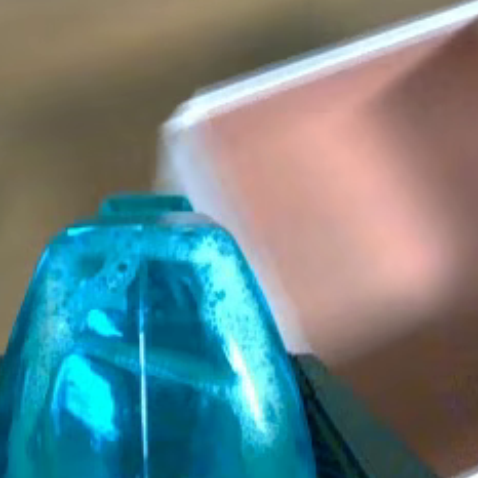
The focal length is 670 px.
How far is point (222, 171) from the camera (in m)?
0.41
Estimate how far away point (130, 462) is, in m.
0.07
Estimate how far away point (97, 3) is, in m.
0.46
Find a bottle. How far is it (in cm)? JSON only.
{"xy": [148, 421], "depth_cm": 6.9}
